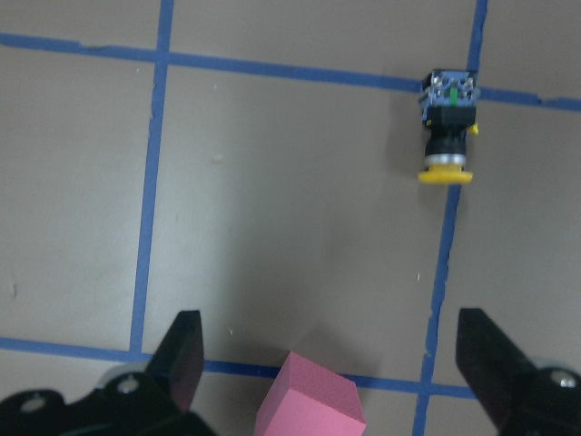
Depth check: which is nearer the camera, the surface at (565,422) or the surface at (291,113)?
The surface at (565,422).
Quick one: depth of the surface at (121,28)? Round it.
Roughly 32 cm.
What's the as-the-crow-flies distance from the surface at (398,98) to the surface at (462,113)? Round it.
5 cm or so.
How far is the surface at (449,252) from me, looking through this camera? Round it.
Maybe 33 cm.
